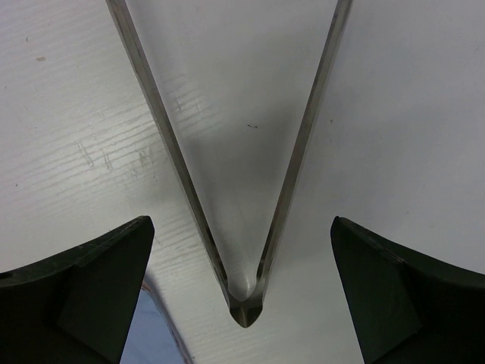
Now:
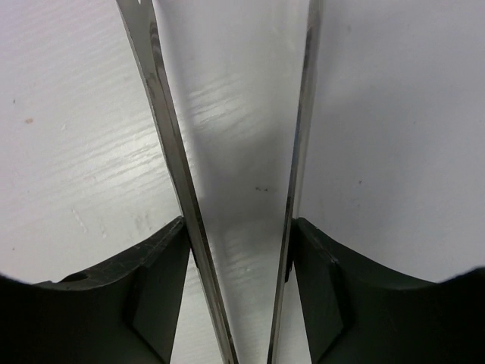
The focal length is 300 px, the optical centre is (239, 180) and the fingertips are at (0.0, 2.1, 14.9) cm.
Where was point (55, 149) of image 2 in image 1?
[66, 86]
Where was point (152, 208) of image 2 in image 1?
[155, 143]
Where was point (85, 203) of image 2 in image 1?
[91, 139]
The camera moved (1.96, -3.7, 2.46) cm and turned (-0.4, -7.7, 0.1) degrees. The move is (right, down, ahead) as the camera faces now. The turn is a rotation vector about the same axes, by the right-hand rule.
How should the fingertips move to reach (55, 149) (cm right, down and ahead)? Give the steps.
Same point in image 1: (66, 86)
Lens distortion: small
Corrected for the turn = (66, 86) rotated by (0.4, 7.7, -0.1) degrees = (116, 90)
Parallax in x = 116 − 55 = 61 px
Pixels from centre = 116 − 239 = -123 px
Depth = (focal length × move right − pixels from centre × move ahead) / parallax = (300 × 1.96 − (-123) × 2.46) / 61 = (588 − (-302.58)) / 61 = 890.58 / 61 = 14.6 cm
Right of the camera ≈ -9.1 cm
Down from the camera ≈ -1.6 cm
Offset = (right, down, depth) − fingertips = (-9.1, -1.6, 14.6) − (0.0, 2.1, 14.9) = (-9.1, -3.7, -0.3) cm
Would the fingertips close on that exact spot? no
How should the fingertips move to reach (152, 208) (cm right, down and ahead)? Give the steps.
Same point in image 1: (155, 143)
Lens distortion: small
Corrected for the turn = (155, 143) rotated by (0.4, 7.7, -0.1) degrees = (197, 142)
Parallax in y = 142 − 208 = -66 px
Pixels from centre = 142 − 180 = -38 px
Depth = (focal length × move down − pixels from centre × move ahead) / parallax = (300 × (-3.7) − (-38) × 2.46) / (-66) = (-1110 − (-93.48)) / (-66) = -1016.52 / (-66) = 15.4 cm
Right of the camera = (x − centre x) × depth / focal length = (152 − 239) × 15.4 / 300 = -4.5 cm
Down from the camera = (y − centre y) × depth / focal length = (208 − 180) × 15.4 / 300 = 1.4 cm
Offset = (right, down, depth) − fingertips = (-4.5, 1.4, 15.4) − (0.0, 2.1, 14.9) = (-4.5, -0.7, 0.5) cm
Would the fingertips close on that exact spot? maybe
